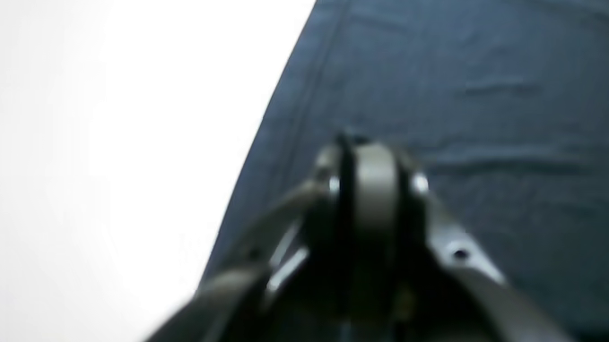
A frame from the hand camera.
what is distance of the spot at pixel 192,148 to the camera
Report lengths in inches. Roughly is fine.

approx. 10 inches

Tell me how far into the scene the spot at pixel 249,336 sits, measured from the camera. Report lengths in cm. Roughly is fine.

approx. 8 centimeters

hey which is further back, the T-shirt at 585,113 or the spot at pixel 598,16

the spot at pixel 598,16

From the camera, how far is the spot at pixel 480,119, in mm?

approx. 306 millimeters

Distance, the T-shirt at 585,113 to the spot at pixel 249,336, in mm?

approx. 345 millimeters

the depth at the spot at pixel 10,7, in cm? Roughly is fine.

approx. 27 centimeters

